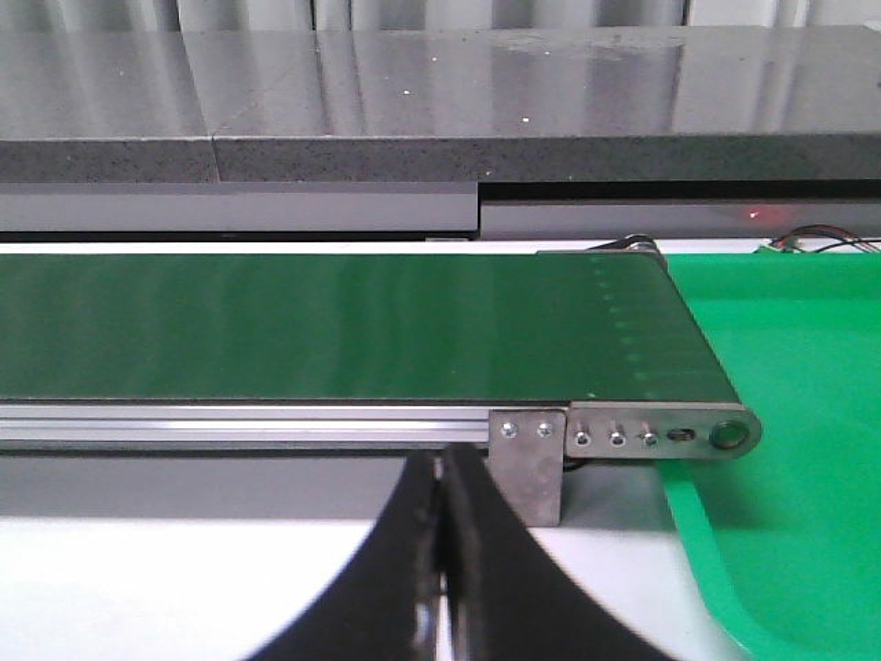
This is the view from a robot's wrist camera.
How far off is the belt at (x=332, y=322) from the hand's fingertips in millimeters?

242 mm

From the tips of the fingers, how far forward along the approach axis is the metal end bracket at (x=621, y=437) in millimeters?

155 mm

Is the gripper going to be short of the green tray at (x=785, y=412) even after moving 500 mm in the direction it points?

no

What lateral offset separates the metal end bracket at (x=621, y=437) from the gripper's fingertips in millimeters?

75 mm to the right

Right or left: which way to slide the gripper toward the green tray at (x=785, y=412)?

right

